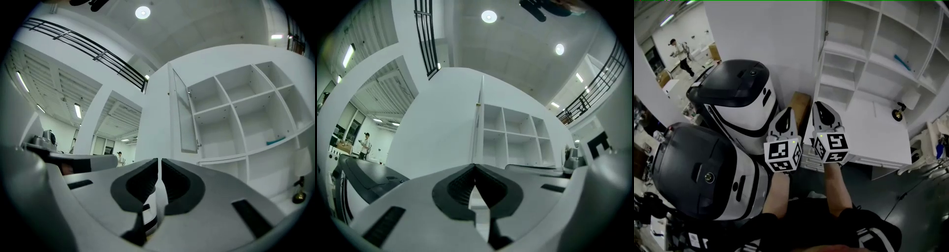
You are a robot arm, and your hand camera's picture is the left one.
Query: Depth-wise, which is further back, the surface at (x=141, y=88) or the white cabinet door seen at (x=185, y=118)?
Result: the surface at (x=141, y=88)
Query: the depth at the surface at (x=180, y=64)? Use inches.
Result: 55.5in
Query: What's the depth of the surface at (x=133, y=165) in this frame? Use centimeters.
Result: 8.2cm
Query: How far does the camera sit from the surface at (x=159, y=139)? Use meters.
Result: 1.027m
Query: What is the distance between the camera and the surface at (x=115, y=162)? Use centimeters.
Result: 10.0cm
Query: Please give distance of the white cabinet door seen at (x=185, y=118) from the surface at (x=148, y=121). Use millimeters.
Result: 1082mm
